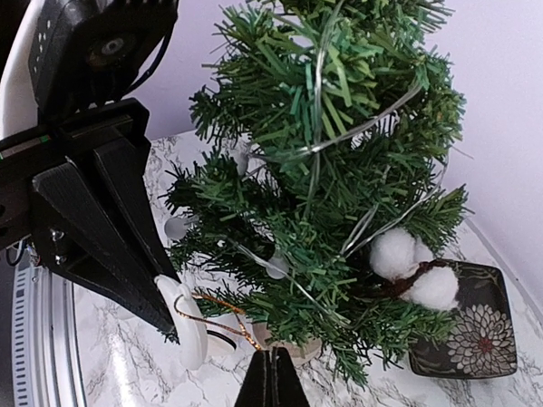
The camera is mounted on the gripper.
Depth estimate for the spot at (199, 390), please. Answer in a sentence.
Measured from the camera, the spot at (199, 390) is 337 mm away.
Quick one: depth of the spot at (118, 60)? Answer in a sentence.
From where the picture was taken, the spot at (118, 60) is about 80 mm away.
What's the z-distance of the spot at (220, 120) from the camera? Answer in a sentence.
Looking through the camera, the spot at (220, 120) is about 170 mm away.
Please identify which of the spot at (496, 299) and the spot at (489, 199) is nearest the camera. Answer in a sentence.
The nearer to the camera, of the spot at (496, 299) and the spot at (489, 199), is the spot at (496, 299).
